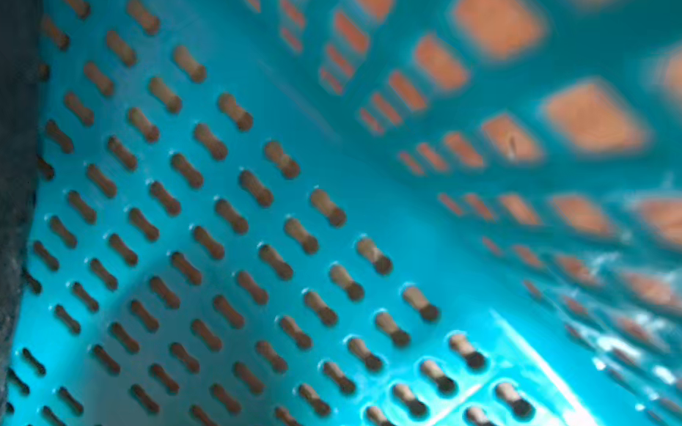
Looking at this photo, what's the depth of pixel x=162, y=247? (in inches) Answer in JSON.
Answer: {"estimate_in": 4.8}
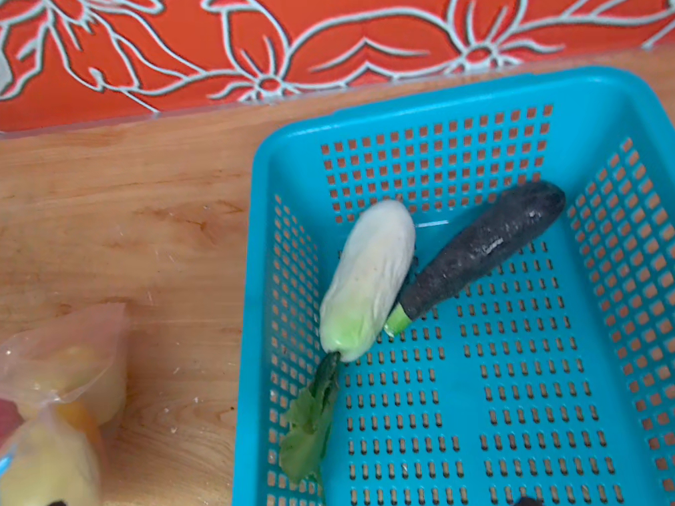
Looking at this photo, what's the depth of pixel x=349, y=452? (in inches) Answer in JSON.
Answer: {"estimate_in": 12.7}
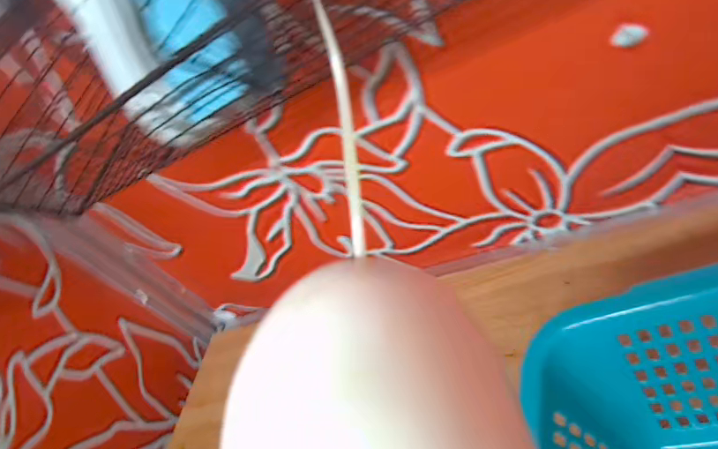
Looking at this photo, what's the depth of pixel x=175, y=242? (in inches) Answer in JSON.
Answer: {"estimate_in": 28.6}
